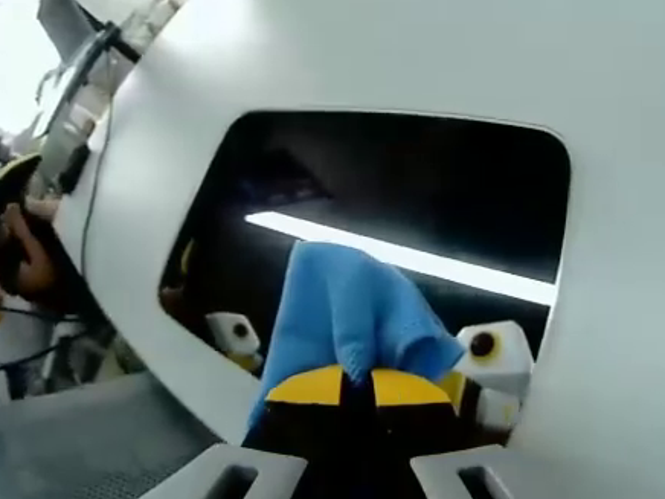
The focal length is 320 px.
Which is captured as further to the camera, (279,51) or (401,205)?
(279,51)

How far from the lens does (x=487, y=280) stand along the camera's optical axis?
0.402 feet

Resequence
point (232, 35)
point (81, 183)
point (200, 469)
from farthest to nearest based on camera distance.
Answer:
point (81, 183), point (232, 35), point (200, 469)

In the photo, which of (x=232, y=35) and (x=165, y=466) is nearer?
(x=165, y=466)

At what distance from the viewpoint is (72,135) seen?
1.339 m

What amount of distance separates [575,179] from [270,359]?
0.528ft

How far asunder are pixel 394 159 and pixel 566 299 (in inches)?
4.25

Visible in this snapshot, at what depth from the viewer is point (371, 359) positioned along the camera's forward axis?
108 millimetres

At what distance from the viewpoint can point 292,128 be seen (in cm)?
19.9

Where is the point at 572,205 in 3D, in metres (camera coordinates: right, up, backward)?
(0.108, 0.018, -0.115)

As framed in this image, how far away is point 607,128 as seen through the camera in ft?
0.370

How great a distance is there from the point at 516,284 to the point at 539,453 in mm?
76

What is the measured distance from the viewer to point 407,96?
0.172 metres

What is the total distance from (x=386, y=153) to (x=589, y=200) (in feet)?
0.350

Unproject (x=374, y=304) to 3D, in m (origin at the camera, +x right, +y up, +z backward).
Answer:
(0.015, -0.020, -0.118)

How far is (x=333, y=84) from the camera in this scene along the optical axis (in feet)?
0.665

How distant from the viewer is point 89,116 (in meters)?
2.586

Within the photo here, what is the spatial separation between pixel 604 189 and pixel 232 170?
225mm

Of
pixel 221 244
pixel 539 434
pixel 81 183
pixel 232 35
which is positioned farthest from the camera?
pixel 81 183

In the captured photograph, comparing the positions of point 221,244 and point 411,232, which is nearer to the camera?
point 411,232

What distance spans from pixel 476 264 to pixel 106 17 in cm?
446.0

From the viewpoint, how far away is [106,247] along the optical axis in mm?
287

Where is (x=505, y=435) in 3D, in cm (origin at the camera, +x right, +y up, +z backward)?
(6.8, -7.6, -10.0)
